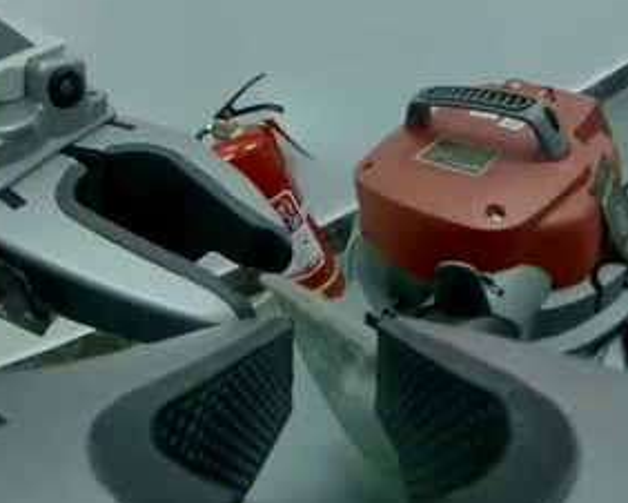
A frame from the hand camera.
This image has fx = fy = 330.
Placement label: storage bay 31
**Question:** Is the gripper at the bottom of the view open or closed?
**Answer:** The gripper is open, as there is a gap between its two jaws.

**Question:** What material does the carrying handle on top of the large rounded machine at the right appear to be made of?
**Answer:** The carrying handle appears to be made of plastic.

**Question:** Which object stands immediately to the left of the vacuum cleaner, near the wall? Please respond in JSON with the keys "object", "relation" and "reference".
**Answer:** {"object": "fire extinguisher", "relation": "next to", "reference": "vacuum cleaner"}

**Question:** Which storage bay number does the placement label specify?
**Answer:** The placement label specifies storage bay 31.

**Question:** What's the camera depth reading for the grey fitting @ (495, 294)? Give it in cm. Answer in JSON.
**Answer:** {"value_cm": 20.0}

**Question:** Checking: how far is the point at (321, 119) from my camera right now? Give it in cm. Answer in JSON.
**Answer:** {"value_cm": 62.3}

